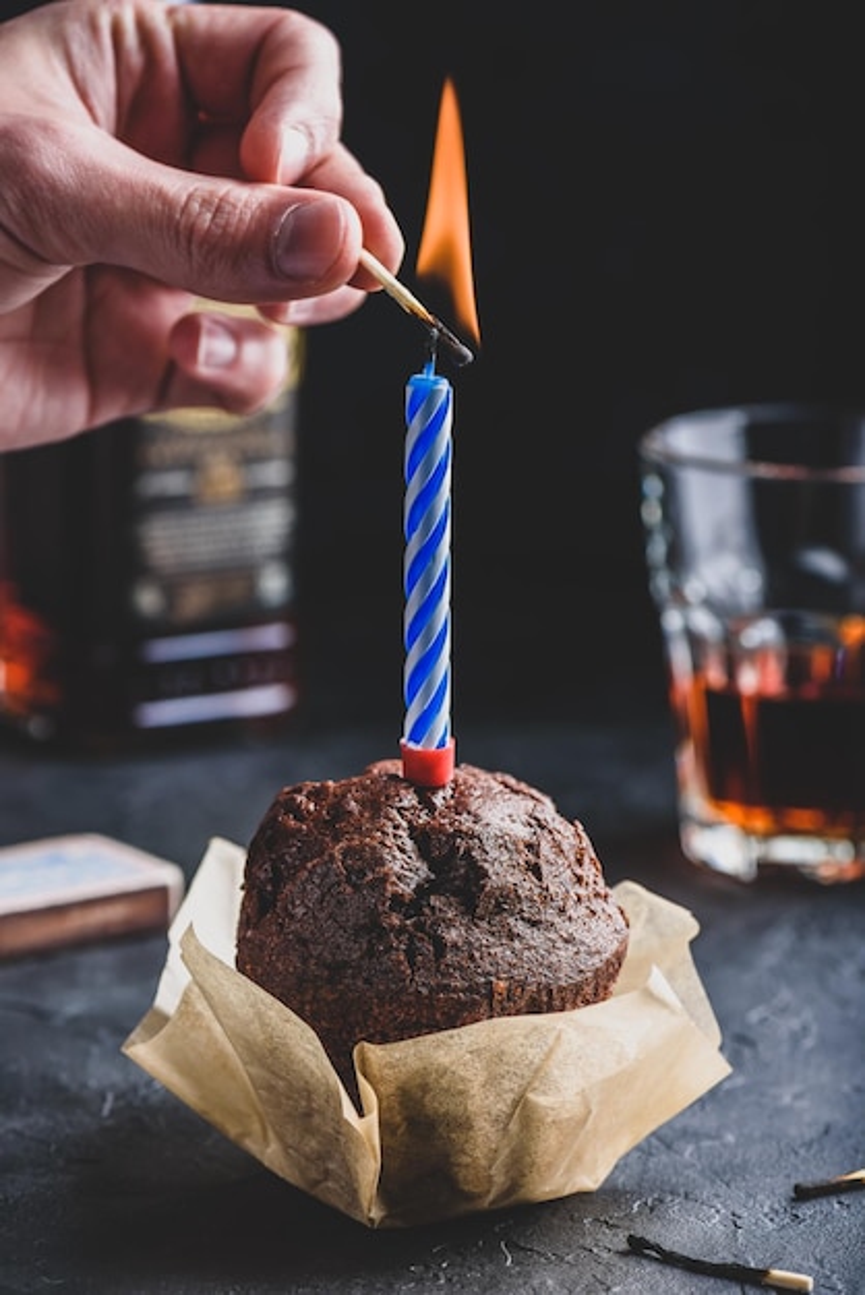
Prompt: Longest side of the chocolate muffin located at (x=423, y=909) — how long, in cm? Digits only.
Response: 5.8

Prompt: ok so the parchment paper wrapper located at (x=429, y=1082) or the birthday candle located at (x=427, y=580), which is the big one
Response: parchment paper wrapper

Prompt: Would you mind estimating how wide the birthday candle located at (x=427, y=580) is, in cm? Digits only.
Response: 0.6

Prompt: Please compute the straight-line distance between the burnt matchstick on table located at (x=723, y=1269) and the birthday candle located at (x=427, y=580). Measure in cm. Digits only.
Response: 11.4

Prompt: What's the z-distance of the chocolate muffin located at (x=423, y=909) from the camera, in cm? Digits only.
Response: 48.0

